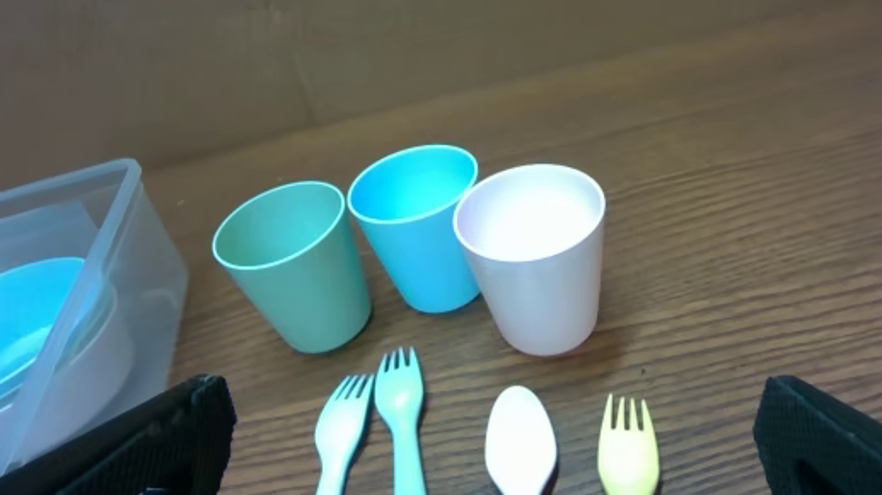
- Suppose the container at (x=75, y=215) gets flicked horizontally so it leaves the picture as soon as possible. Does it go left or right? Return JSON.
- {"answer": "left"}
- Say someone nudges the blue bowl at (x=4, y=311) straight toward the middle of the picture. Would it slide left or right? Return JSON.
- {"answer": "right"}
